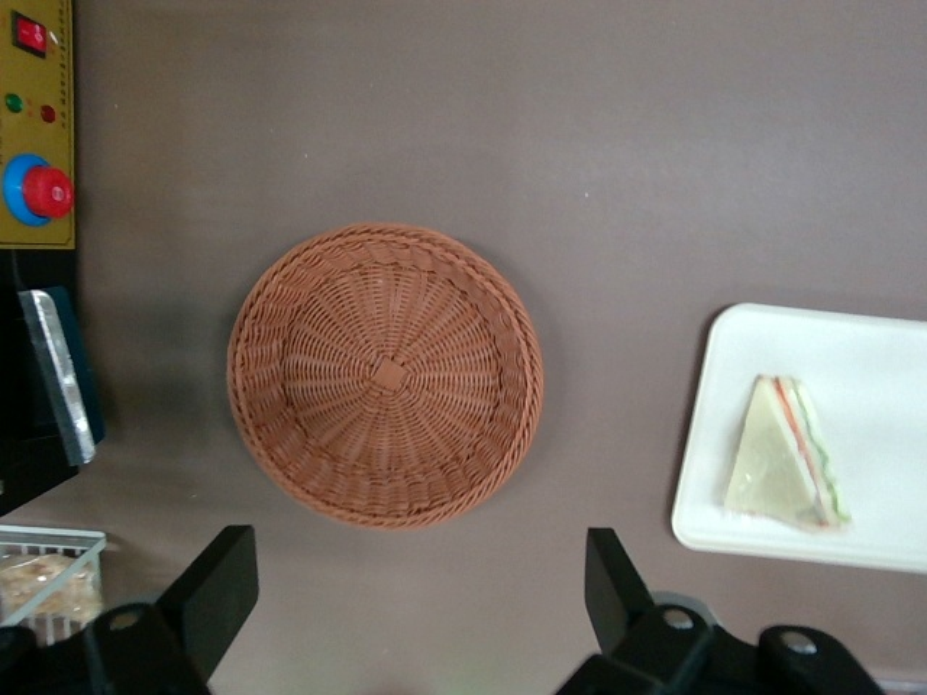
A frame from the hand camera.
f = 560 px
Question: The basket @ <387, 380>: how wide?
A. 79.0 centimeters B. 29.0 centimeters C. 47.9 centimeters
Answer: B.

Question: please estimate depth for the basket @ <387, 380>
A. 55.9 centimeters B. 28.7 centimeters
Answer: A.

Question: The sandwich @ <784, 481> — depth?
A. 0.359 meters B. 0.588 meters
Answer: B.

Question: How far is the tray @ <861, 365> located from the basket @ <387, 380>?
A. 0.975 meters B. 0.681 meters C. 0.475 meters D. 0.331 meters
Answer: C.

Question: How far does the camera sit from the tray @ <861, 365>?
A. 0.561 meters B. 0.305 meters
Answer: A.

